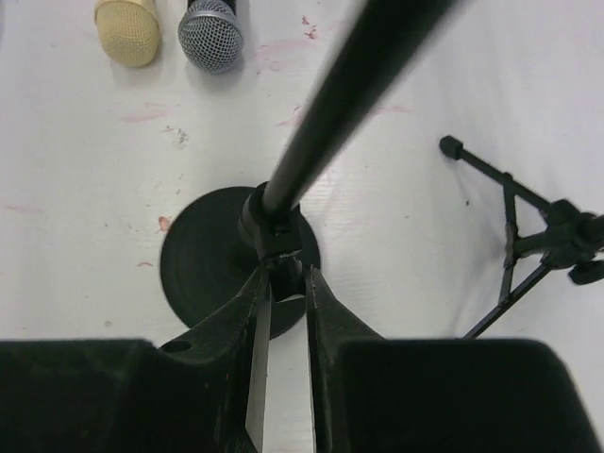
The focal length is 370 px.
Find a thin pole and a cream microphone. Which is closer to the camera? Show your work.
Thin pole: at (389, 32), depth ≈ 4.8 cm
Cream microphone: at (126, 23), depth ≈ 28.3 cm
Depths: 4.8 < 28.3
Answer: thin pole
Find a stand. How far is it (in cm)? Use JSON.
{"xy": [571, 241], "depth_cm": 21.2}
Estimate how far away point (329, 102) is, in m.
0.07
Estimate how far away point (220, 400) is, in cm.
5.4
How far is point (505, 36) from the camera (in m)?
0.34
